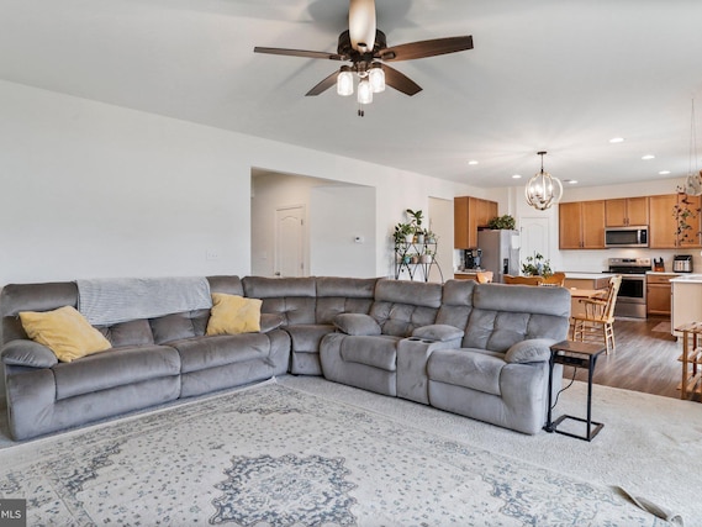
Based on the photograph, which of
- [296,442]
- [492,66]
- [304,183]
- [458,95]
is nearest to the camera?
[296,442]

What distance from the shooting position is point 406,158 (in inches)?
261

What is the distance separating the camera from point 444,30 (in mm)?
2818

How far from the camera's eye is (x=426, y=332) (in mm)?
3834

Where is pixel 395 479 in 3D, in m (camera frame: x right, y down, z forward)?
(0.24, 1.17, 2.39)

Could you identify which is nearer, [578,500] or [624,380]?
[578,500]

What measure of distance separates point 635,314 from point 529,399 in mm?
6743

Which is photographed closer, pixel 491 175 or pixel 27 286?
pixel 27 286

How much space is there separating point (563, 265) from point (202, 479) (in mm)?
9285

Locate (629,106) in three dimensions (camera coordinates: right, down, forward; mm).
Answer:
(2648, -1491, 4293)

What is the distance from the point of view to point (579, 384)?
4184 millimetres

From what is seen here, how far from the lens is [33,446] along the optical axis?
2.73 metres

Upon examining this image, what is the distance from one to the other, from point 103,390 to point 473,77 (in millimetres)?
3715

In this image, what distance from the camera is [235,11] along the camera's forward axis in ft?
8.50

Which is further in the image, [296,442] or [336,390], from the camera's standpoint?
[336,390]

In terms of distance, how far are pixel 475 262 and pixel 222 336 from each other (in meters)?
6.51

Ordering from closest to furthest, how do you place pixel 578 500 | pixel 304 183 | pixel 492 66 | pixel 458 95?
1. pixel 578 500
2. pixel 492 66
3. pixel 458 95
4. pixel 304 183

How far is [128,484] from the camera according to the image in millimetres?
2295

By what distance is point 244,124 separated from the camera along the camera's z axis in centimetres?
486

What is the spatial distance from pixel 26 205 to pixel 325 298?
3004 millimetres

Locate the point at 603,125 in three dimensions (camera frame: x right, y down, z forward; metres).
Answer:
(2.75, -1.50, 4.90)

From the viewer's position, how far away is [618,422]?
328 cm

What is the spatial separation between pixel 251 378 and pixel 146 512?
201 cm
